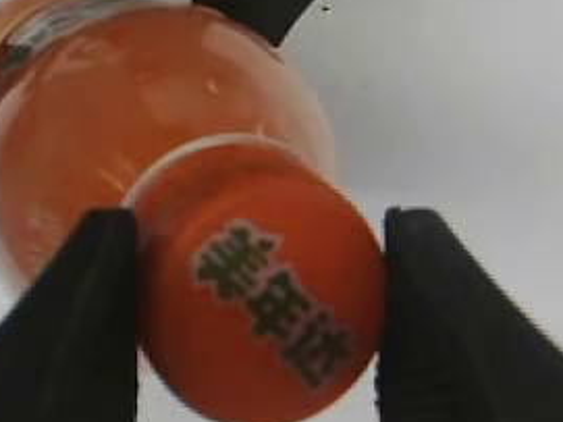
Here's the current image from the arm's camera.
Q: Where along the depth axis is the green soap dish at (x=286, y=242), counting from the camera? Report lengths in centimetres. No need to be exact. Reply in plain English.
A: I don't see any green soap dish in this image.
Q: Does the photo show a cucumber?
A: Nope
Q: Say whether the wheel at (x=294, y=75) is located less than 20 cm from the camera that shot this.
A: The camera can't see the wheel from here.
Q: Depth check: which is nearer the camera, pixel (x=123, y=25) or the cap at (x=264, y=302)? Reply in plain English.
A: Of pixel (x=123, y=25) and the cap at (x=264, y=302), the camera is closer to the cap at (x=264, y=302).
